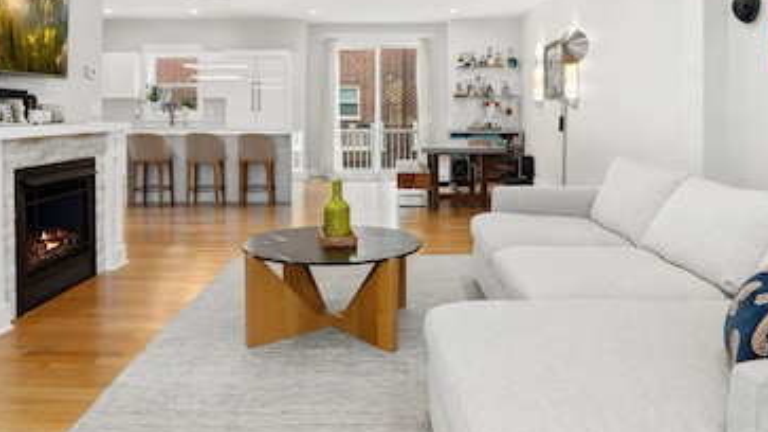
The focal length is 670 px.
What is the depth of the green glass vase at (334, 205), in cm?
327.7
